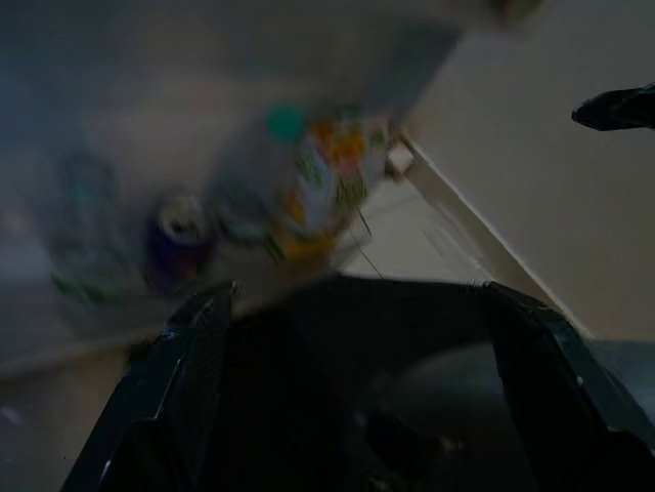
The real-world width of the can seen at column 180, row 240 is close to 6.4 cm.
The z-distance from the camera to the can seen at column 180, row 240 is 37.2 cm.
